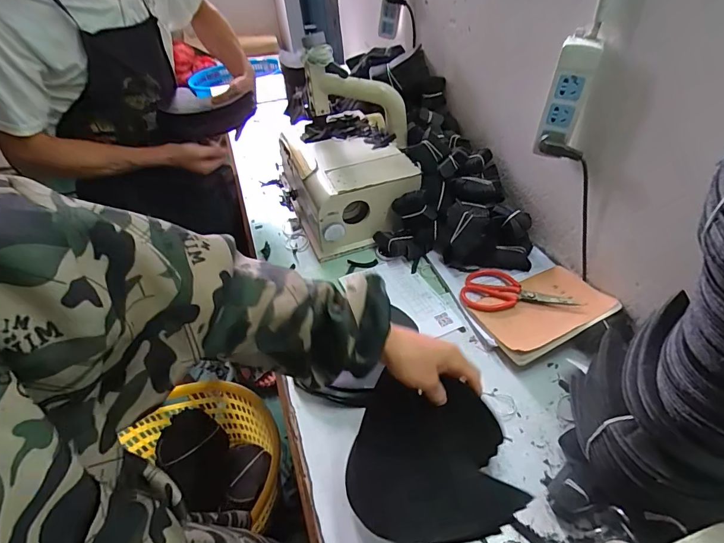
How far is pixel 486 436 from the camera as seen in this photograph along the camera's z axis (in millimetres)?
450

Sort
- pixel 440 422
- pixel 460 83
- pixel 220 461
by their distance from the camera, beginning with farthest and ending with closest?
pixel 220 461
pixel 460 83
pixel 440 422

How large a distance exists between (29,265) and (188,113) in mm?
680

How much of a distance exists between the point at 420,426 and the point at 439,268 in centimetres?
38.6

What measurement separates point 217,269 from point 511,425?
1.501ft

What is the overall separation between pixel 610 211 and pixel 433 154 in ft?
1.11

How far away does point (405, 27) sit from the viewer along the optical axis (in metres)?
1.07

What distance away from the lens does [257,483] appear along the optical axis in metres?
1.14

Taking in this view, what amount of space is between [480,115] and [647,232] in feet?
1.88

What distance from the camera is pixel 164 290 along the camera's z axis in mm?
308

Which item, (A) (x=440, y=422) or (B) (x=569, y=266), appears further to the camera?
(B) (x=569, y=266)

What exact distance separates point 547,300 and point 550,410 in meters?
0.18

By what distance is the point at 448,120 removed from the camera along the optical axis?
98.6cm

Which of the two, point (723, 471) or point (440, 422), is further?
point (440, 422)

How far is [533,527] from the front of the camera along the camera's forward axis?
483mm

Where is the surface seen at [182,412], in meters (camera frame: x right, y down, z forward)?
(-0.533, 0.419, 1.203)

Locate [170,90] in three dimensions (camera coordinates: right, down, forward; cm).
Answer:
(-39.2, -37.2, 82.7)

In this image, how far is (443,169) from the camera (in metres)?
0.79

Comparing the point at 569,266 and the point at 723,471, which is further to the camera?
the point at 569,266

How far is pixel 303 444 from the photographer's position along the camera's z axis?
565mm

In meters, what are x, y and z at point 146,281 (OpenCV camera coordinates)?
(-0.160, 0.008, 0.300)

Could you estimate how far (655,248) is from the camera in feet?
1.99

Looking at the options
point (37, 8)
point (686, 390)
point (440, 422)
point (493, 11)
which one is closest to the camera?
point (686, 390)
